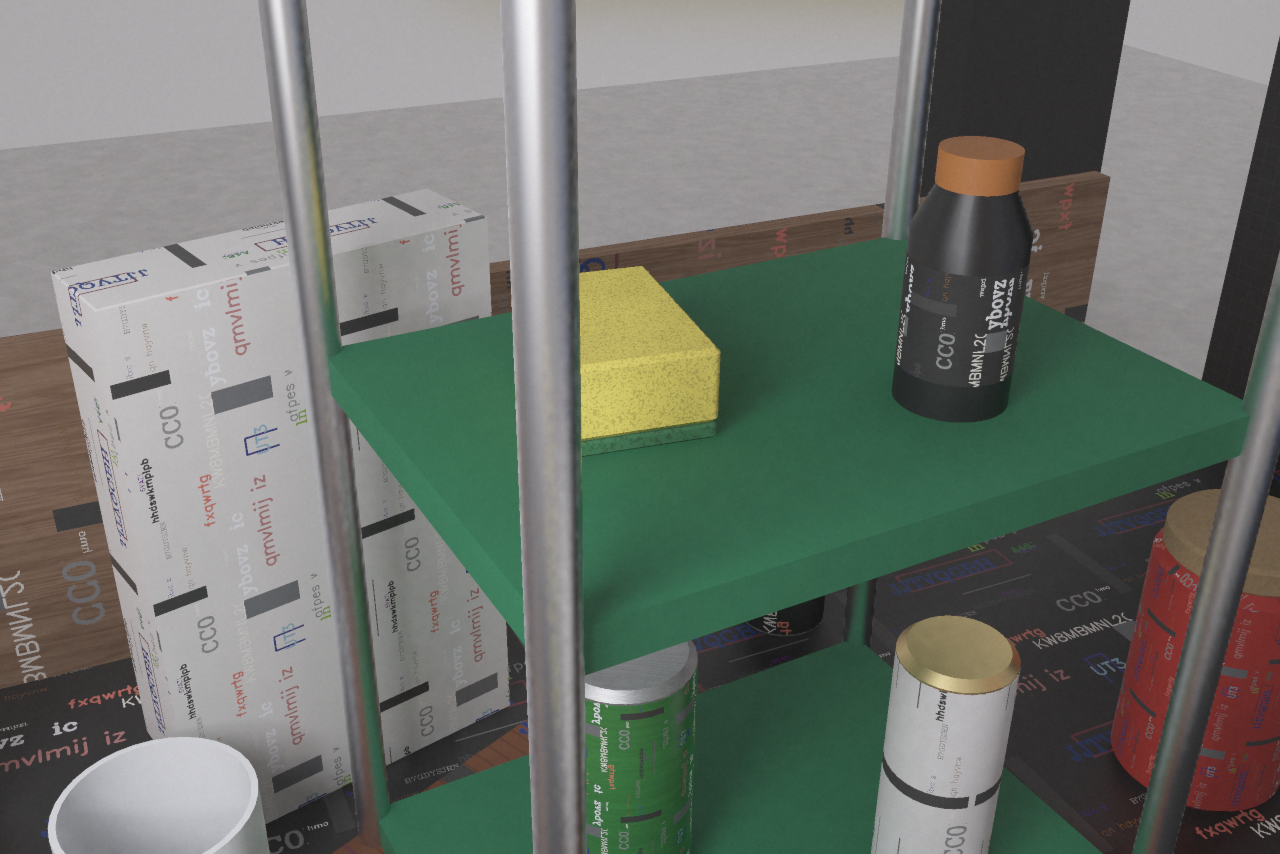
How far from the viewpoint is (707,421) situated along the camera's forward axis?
1.609 ft

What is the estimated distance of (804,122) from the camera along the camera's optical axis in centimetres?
487.4

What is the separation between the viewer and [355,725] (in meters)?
0.641

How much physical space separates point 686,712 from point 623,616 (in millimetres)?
209

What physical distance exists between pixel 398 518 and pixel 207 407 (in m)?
0.124

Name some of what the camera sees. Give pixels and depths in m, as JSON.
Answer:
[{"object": "bottle", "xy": [964, 284], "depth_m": 0.480}, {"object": "jar", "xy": [1246, 676], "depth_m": 0.658}]

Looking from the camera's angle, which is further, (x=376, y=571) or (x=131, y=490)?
(x=376, y=571)

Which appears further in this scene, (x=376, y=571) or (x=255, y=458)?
(x=376, y=571)

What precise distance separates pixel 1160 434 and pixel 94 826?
0.489m

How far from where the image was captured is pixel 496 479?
1.527 ft

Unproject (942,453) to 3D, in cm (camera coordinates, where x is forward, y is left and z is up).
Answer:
(48.4, -10.9, -1.0)

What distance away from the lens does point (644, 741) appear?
58.1 cm

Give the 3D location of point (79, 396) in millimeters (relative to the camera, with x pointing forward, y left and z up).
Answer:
(595, 248, 13)

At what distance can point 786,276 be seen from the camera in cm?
63.5

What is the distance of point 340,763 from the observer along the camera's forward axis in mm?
709

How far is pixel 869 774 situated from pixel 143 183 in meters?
3.971

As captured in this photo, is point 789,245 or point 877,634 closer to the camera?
point 877,634

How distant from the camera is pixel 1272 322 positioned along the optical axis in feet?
1.624
